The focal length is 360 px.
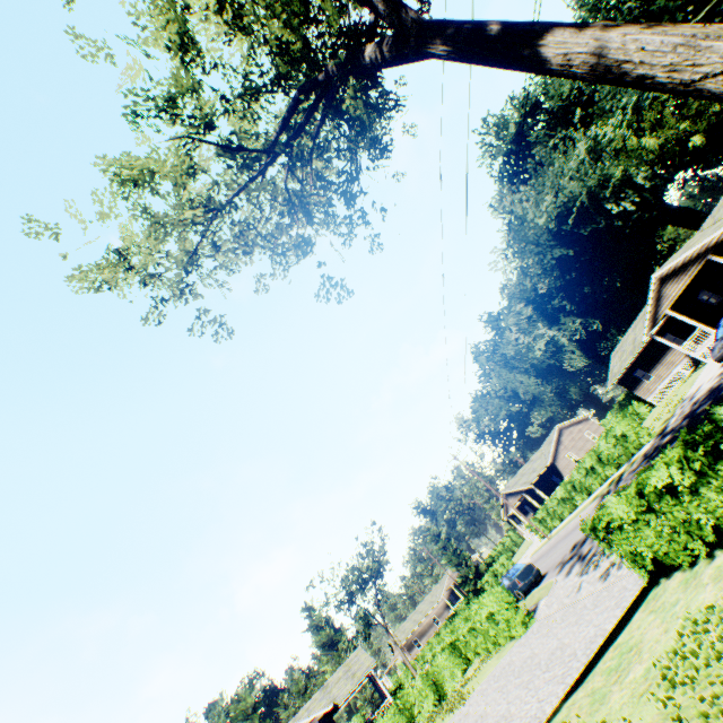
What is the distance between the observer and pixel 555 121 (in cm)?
5234

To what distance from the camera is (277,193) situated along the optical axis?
13570 mm

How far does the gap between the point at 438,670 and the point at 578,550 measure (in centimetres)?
1195

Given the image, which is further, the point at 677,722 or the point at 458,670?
the point at 458,670

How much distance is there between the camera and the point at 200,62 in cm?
1048

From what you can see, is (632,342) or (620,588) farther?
(632,342)

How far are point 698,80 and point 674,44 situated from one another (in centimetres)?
44

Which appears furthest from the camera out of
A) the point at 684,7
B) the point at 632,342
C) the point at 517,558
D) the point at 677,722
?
the point at 517,558

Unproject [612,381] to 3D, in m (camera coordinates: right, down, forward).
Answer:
(27.77, 2.18, 39.94)

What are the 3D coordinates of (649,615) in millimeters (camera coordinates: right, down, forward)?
(6524, 5755, 8203)

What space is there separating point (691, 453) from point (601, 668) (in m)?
5.14

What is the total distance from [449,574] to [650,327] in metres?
53.2

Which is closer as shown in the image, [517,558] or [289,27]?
[289,27]

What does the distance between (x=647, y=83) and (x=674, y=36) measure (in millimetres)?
369

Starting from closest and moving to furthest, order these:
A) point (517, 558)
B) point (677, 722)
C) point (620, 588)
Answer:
1. point (677, 722)
2. point (620, 588)
3. point (517, 558)

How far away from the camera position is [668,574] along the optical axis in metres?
9.19

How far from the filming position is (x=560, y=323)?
2244 inches

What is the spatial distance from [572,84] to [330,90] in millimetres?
53136

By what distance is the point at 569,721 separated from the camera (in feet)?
22.7

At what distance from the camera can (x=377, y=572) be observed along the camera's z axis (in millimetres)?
47188

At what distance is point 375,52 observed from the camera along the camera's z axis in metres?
6.84

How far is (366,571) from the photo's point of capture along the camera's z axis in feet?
150

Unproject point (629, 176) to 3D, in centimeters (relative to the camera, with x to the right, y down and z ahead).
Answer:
(2913, -2005, 3925)
